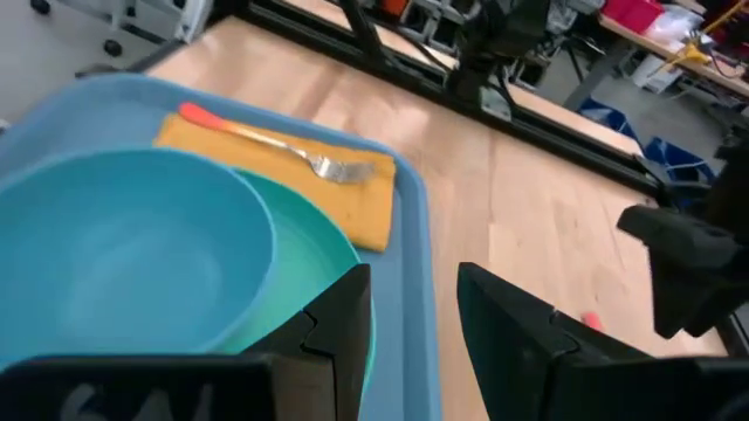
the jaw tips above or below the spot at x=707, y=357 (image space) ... above
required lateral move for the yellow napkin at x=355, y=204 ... left
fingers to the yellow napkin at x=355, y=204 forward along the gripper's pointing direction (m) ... 0.255
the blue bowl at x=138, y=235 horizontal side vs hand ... left
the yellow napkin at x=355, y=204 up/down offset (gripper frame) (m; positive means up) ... -0.067
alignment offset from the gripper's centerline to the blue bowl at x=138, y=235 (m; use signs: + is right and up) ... -0.165, -0.044
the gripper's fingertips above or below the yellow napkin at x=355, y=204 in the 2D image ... below
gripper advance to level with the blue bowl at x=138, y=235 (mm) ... 126
